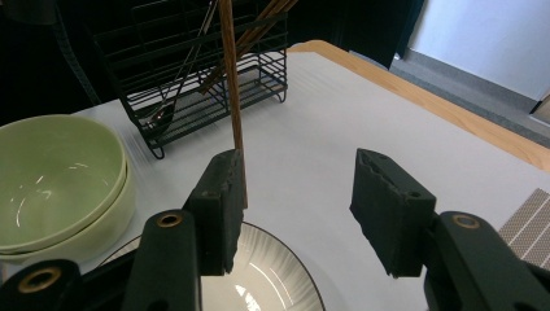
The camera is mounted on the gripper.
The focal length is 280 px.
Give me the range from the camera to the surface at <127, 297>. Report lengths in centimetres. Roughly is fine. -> Estimated at 5cm.
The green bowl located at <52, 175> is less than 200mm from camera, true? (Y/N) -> N
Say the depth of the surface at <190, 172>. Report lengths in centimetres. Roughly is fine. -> Roughly 33cm from the viewpoint.
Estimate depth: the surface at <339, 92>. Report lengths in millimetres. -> The camera is 439mm from the surface at <339, 92>.
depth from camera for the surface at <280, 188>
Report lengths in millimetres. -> The depth is 308mm.
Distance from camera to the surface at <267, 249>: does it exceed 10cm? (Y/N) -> Y
